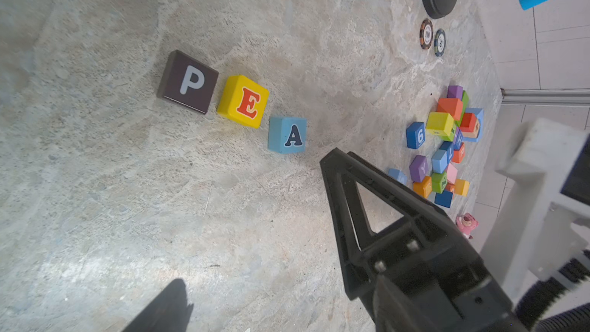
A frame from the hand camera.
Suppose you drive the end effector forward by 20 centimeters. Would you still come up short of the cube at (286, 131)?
no

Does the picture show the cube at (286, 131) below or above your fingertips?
above

